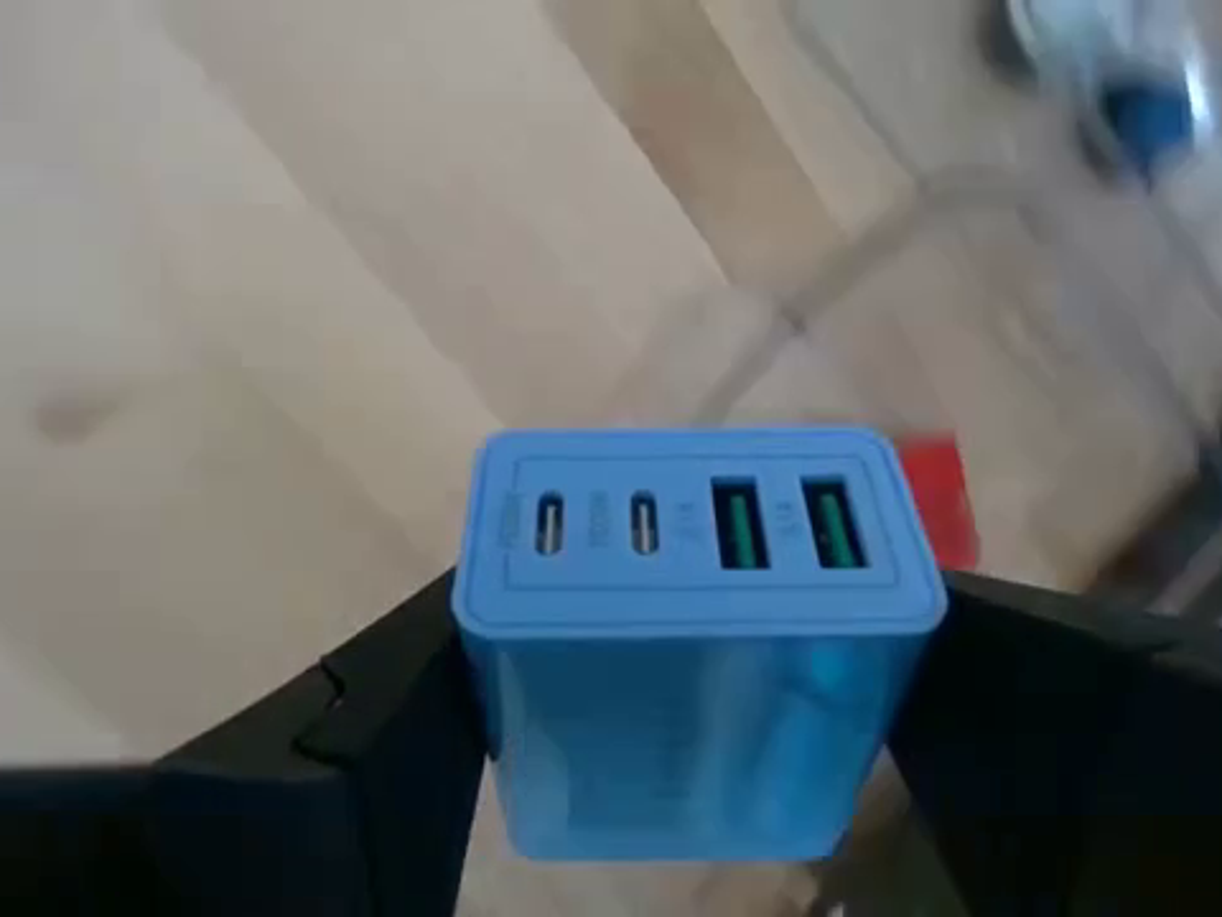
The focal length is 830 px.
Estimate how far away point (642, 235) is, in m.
0.275
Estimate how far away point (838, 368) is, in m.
0.308
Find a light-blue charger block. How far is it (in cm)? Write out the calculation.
Location: (701, 635)
Opposite edges: (464, 644), (927, 644)
Size in the image = 927 − 464 = 463 px
True size ≈ 4.2 cm
Depth = focal length × true size ÷ size in the image = 830 × 4.2 ÷ 463 = 7.5 cm
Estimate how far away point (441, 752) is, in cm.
7.8
